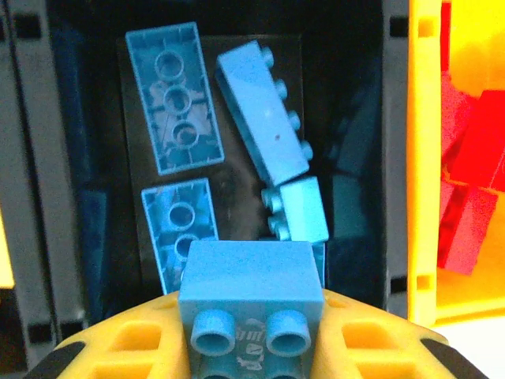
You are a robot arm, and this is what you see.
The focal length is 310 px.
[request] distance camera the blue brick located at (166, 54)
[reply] 14.0 centimetres, roughly.
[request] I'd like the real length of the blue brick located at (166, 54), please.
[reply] 6.4 centimetres.
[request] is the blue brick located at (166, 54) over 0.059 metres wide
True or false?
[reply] False
